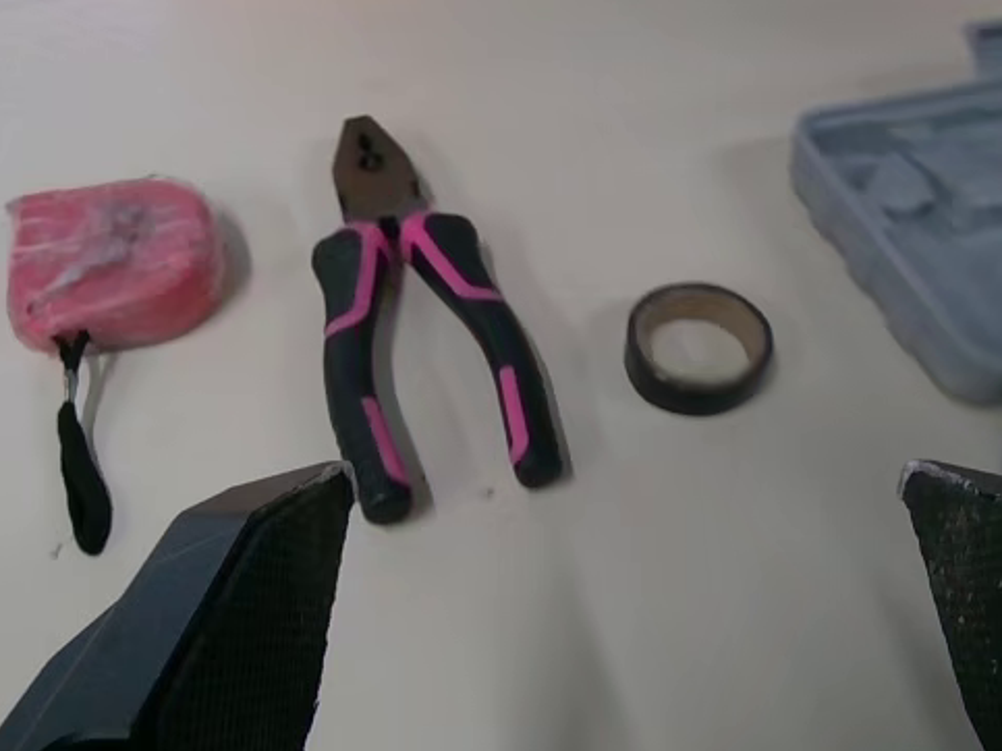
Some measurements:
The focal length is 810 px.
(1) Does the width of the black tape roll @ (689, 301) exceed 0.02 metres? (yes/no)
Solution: Yes
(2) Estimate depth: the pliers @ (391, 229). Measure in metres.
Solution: Maybe 0.248 metres.
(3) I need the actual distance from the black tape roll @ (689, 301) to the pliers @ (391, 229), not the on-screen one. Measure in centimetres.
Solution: About 9.3 centimetres, straight-line.
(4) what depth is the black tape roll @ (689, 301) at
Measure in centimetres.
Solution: It's roughly 24.2 centimetres from the lens.
